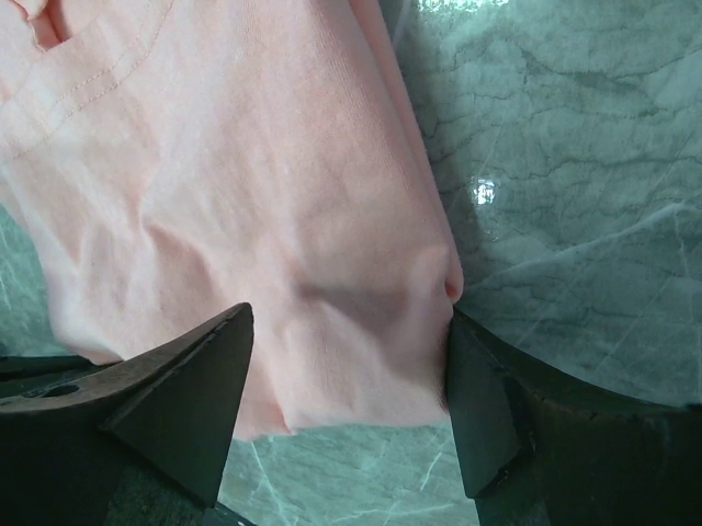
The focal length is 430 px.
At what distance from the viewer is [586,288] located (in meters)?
0.123

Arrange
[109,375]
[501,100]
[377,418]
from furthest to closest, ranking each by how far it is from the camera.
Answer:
[377,418] > [501,100] > [109,375]

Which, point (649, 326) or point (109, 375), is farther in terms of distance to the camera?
point (649, 326)

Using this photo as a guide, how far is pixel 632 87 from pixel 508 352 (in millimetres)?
67

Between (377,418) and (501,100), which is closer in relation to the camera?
(501,100)

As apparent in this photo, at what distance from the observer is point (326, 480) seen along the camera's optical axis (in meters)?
0.235

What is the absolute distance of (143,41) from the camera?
15.4 cm

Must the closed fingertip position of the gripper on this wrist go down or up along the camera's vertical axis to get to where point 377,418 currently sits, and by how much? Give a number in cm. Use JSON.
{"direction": "down", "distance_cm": 3.8}

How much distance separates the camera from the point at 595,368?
131 mm

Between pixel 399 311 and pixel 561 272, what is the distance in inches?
1.98

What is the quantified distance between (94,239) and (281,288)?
11.5 centimetres

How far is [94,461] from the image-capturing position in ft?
0.205

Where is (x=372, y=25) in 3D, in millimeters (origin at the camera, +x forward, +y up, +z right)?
(118, 64, 3)

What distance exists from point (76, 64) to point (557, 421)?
21.2 cm

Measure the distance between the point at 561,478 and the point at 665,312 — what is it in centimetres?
7.8

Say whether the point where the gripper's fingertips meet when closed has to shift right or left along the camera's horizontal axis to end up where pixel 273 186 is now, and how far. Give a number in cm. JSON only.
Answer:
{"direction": "left", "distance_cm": 2.4}

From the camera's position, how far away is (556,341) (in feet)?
0.439

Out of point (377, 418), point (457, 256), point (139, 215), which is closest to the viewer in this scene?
point (457, 256)

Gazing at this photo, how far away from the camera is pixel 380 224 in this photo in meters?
0.133

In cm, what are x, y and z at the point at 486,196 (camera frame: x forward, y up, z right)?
(12.6, 1.9, 3.7)

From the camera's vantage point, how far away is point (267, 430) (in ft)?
0.728

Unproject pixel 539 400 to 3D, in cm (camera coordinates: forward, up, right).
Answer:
(6.9, -2.2, 2.9)

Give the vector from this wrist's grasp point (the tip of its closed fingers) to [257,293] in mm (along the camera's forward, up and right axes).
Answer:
(21, 6, -35)

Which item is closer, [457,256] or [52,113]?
[457,256]

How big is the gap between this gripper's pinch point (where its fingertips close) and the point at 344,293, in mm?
7

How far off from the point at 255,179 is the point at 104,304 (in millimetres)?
128

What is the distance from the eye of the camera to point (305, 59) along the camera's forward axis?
4.77 inches
